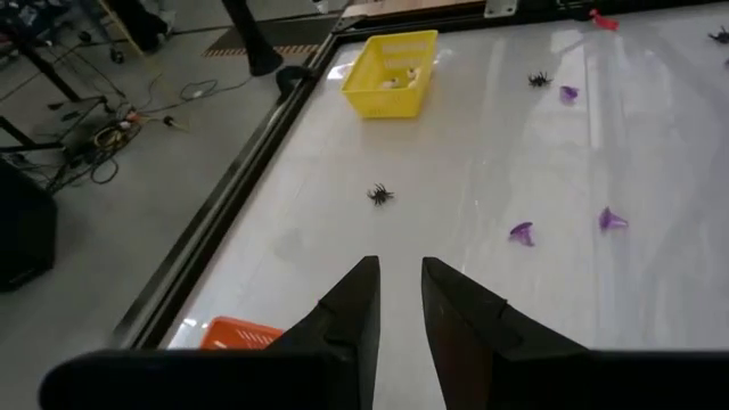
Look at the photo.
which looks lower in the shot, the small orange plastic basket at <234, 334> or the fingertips The small orange plastic basket at <234, 334> is lower in the shot.
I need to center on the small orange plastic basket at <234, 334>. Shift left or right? Left, as far as I can tell.
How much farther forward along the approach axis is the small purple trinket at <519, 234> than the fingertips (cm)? 23.9 cm ahead.
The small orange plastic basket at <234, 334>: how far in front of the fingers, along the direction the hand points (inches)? I'd say 7.0 in.
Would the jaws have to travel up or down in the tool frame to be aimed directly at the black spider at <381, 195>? Shift down.
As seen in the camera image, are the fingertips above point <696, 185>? No.
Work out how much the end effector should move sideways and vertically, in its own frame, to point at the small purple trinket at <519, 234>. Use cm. Go 14.0 cm right and 9.3 cm down.
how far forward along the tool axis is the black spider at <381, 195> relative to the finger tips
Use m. The black spider at <381, 195>: 0.329 m.
